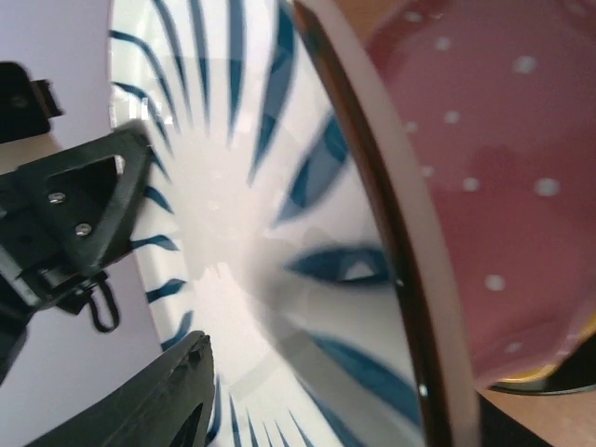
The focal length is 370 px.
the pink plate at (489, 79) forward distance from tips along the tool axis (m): 0.098
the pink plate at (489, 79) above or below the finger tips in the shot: above
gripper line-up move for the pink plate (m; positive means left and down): (-0.080, -0.055)
